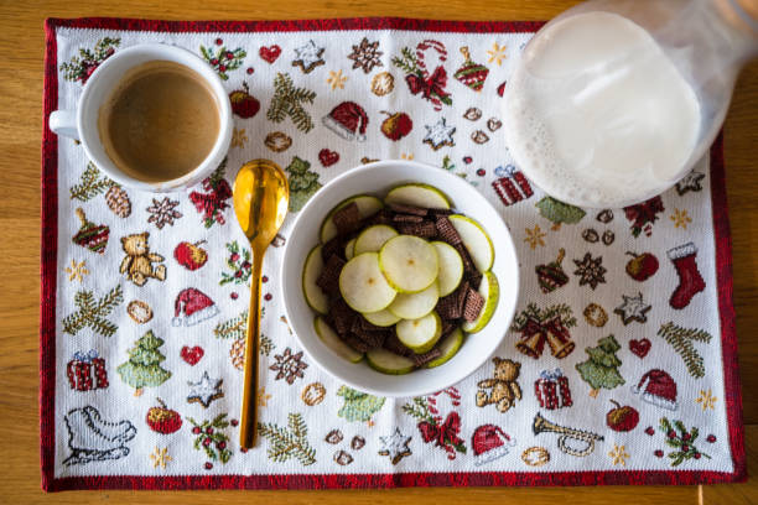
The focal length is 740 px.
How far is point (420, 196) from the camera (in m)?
0.49
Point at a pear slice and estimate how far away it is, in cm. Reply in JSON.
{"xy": [311, 284], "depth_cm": 48.3}
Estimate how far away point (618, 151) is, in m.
0.46
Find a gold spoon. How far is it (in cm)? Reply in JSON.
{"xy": [259, 229], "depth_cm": 51.9}
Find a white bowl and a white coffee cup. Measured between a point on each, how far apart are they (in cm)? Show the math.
White bowl: at (379, 186), depth ≈ 48.7 cm
White coffee cup: at (102, 93), depth ≈ 50.4 cm
Gap in the image plane ≈ 19.9 cm
Depth gap = 50.4 - 48.7 = 1.7 cm
Distance = sqrt(gap in the image plane^2 + depth gap^2) = sqrt(19.9^2 + 1.7^2) = 20.0 cm
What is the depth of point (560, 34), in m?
0.47
